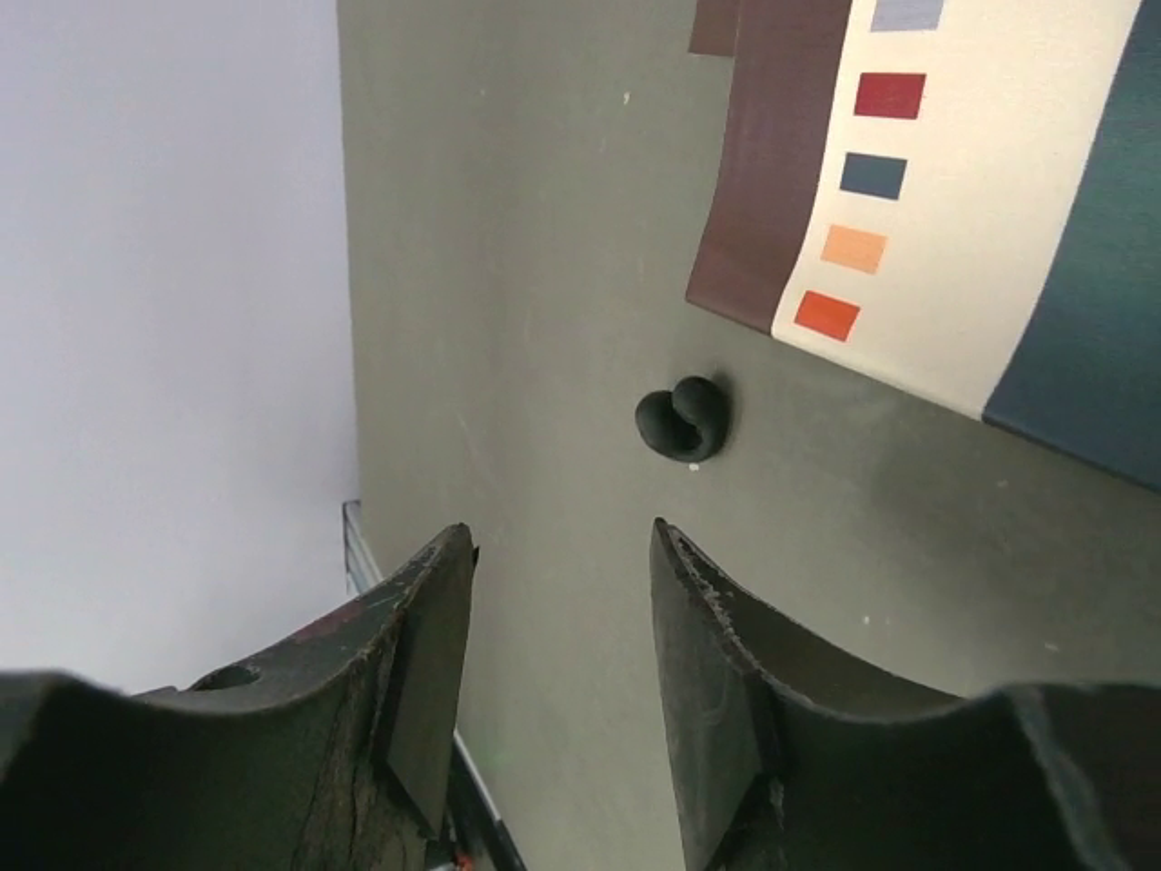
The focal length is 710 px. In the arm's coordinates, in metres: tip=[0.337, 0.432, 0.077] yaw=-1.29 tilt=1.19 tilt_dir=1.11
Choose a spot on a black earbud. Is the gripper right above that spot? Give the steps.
Black earbud: at (682, 421)
Spot straight below the gripper: (763, 502)
Offset right in the image ≈ -0.025 m
Offset up in the image ≈ 0.017 m
Image right, in the arm's axes = (cos(yaw), sin(yaw)) = (cos(-1.29), sin(-1.29)) = (0.277, -0.961)
Image up, in the arm's axes = (-sin(yaw), cos(yaw)) = (0.961, 0.277)
Move = offset right · image right + offset up · image up = -0.025 · (0.277, -0.961) + 0.017 · (0.961, 0.277) = (0.009, 0.029) m
Target = tip + move = (0.337, 0.432) + (0.009, 0.029) = (0.346, 0.461) m
Distance to move = √(0.009² + 0.029²) = 0.030 m
Lined up (within 0.02 m)? 0.030 ≥ 0.02, so no
